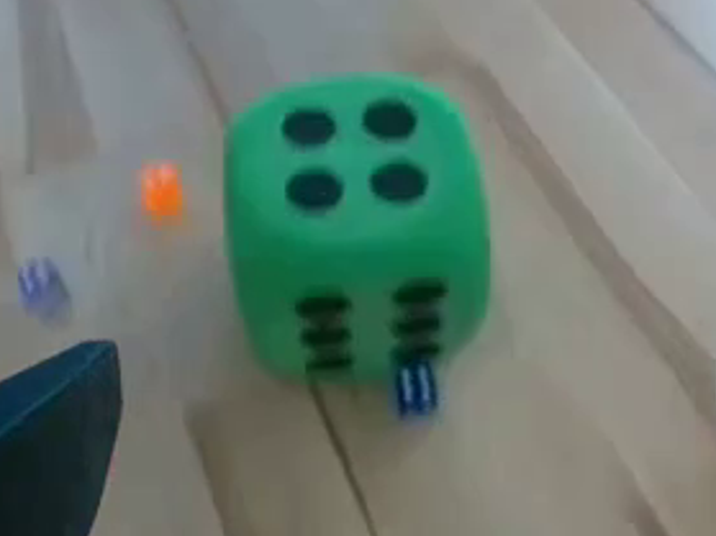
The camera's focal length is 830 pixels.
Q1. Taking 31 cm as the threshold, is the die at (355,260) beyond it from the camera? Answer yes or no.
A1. no

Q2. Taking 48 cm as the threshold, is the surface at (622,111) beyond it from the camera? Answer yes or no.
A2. no

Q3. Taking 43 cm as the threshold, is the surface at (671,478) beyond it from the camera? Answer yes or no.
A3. no

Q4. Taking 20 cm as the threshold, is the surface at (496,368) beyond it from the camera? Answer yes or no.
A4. yes

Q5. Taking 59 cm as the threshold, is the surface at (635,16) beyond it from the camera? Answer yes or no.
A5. no

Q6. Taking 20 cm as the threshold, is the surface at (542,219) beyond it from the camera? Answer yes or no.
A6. yes

